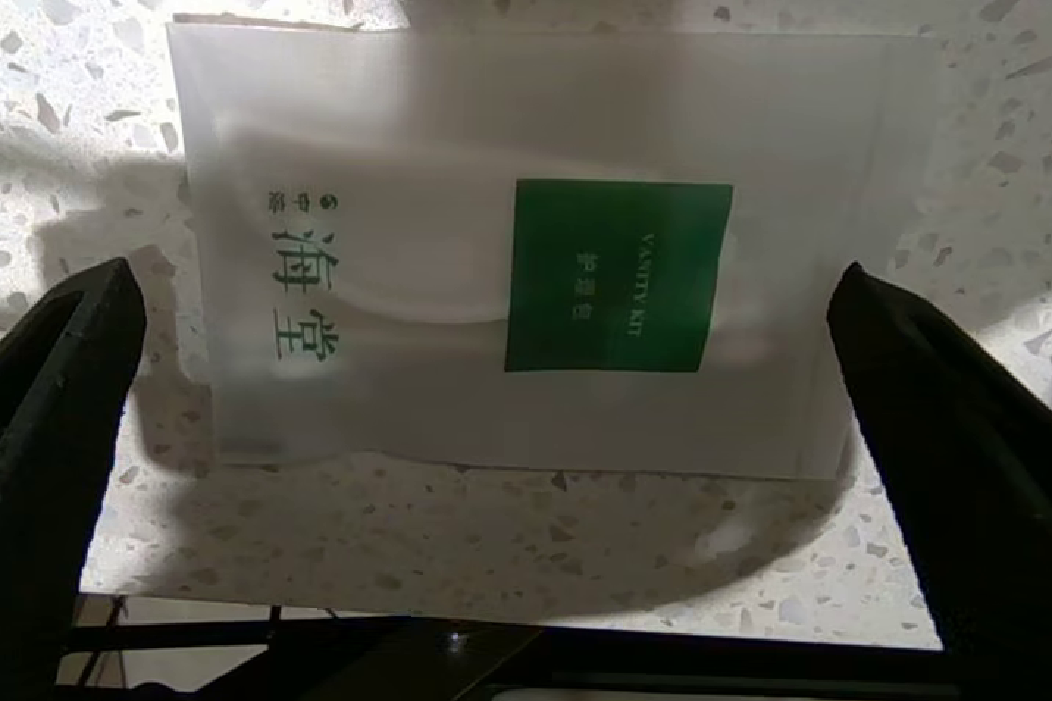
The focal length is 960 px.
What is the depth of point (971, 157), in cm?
13.0
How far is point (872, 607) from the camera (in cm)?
17.4
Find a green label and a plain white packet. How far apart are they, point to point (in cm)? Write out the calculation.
Green label: pixel (617, 237), depth ≈ 13.2 cm
Plain white packet: pixel (369, 137), depth ≈ 12.5 cm
Difference across the image ≈ 3.6 cm
Depth difference = 13.2 - 12.5 = 0.7 cm
Straight-line distance = √(difference across the image² + depth difference²) = √(3.6² + 0.7²) = 3.7 cm
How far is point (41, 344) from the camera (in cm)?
11.1
